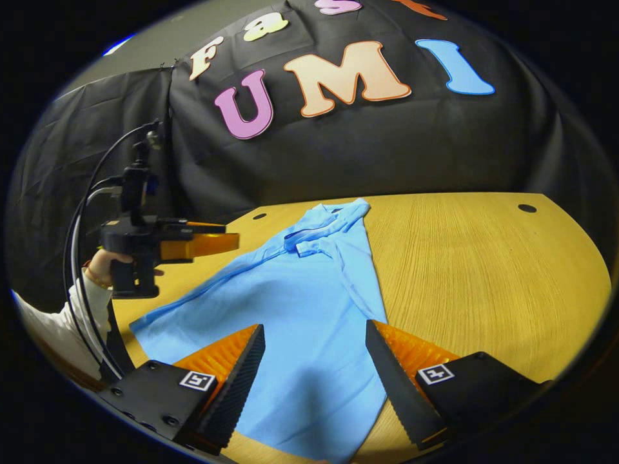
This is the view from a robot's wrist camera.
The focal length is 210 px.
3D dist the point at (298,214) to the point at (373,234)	12 inches
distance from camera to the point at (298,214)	26 inches
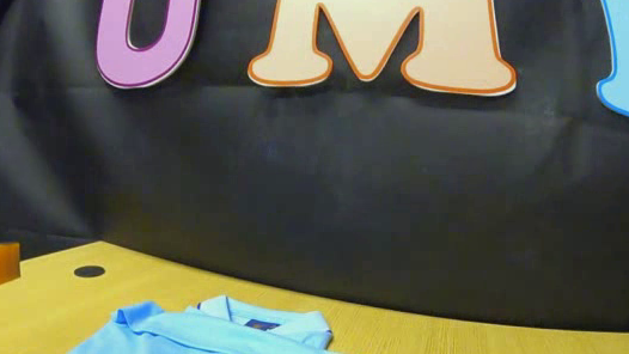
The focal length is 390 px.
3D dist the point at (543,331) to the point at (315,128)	18 inches
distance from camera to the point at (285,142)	21 inches
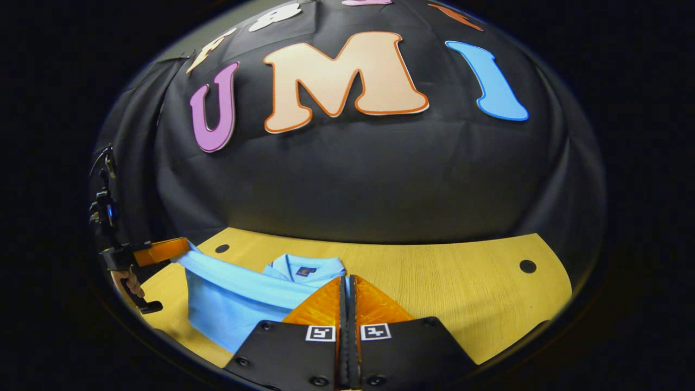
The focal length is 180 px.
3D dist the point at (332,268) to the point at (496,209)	18 inches
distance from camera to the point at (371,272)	13 inches
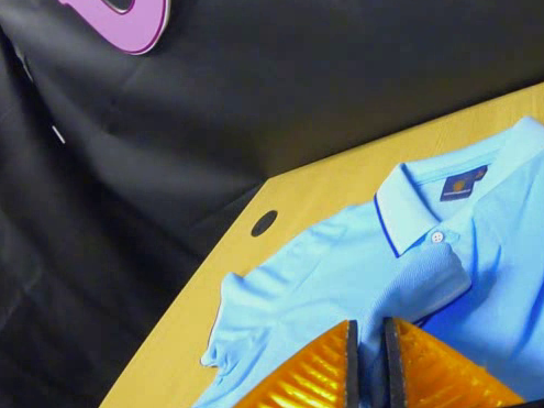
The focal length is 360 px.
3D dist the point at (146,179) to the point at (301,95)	18 inches
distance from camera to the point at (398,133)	17 inches
